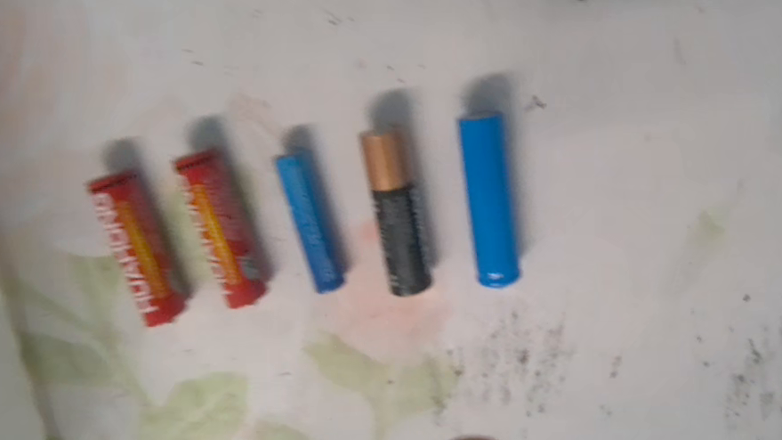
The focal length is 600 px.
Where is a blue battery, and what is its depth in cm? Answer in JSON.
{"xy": [479, 129], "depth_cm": 17.2}
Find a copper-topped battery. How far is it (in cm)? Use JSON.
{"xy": [383, 144], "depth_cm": 17.5}
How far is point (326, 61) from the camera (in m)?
0.184
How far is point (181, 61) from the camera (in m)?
0.188
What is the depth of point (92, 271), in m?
0.207
